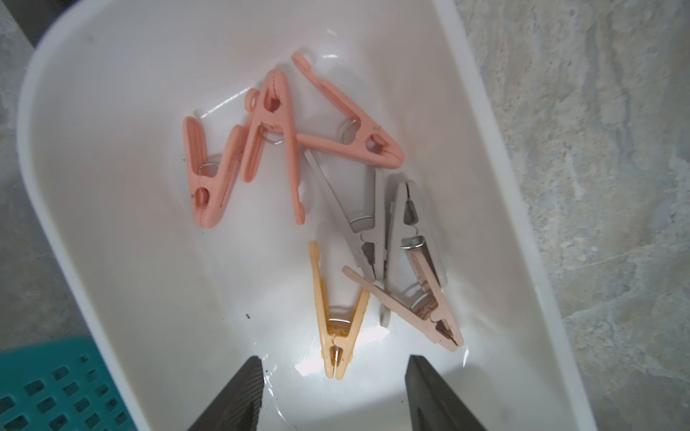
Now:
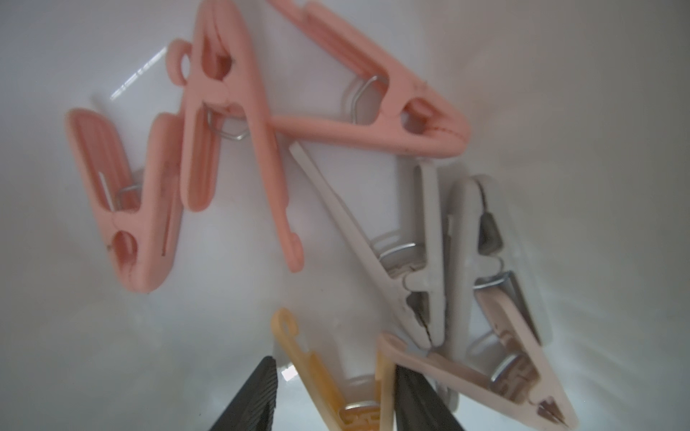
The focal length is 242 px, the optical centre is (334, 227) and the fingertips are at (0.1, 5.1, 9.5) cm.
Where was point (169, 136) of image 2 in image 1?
[238, 138]
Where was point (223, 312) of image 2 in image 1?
[251, 249]
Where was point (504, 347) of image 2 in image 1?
[424, 291]
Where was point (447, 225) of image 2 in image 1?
[390, 207]
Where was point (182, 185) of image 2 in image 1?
[242, 165]
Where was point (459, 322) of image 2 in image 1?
[391, 263]
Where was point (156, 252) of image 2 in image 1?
[217, 204]
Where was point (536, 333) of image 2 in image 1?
[437, 279]
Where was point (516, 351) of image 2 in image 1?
[428, 292]
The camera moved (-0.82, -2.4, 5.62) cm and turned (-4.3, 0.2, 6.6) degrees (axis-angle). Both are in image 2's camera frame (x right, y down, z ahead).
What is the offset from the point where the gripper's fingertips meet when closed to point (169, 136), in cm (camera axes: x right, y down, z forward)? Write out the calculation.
Match in image 1: (238, 138)
Lens distortion: small
Without the rotation = (238, 138) rotated by (4.3, -0.2, -6.6) degrees = (223, 129)
Disparity in x = 223 - 169 = 54 px
Pixels from centre = 223 - 334 = -111 px
Depth = (focal length * move right - pixels from centre * move ahead) / disparity = (242 * (-0.82) - (-111) * 5.62) / 54 = (-198.44 - (-623.82)) / 54 = 425.38 / 54 = 7.9 cm
Right of the camera ≈ -5.4 cm
Down from the camera ≈ -2.8 cm
From the fingertips = (right, down, depth) - fingertips = (-5.4, -2.8, 7.9) - (0.1, 5.1, 9.5) = (-5.5, -7.9, -1.6) cm
Between the fingers? no
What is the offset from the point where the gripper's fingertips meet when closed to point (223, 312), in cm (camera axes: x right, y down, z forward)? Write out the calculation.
Match in image 1: (251, 249)
Lens distortion: small
Without the rotation = (251, 249) rotated by (4.3, -0.2, -6.6) degrees = (253, 240)
Disparity in y = 240 - 312 = -72 px
Pixels from centre = 240 - 227 = 13 px
Depth = (focal length * move down - pixels from centre * move ahead) / disparity = (242 * (-2.4) - 13 * 5.62) / (-72) = (-580.8 - 73.06) / (-72) = -653.86 / (-72) = 9.1 cm
Right of the camera ≈ -4.2 cm
Down from the camera ≈ 3.0 cm
From the fingertips = (right, down, depth) - fingertips = (-4.2, 3.0, 9.1) - (0.1, 5.1, 9.5) = (-4.3, -2.1, -0.4) cm
Between the fingers? no
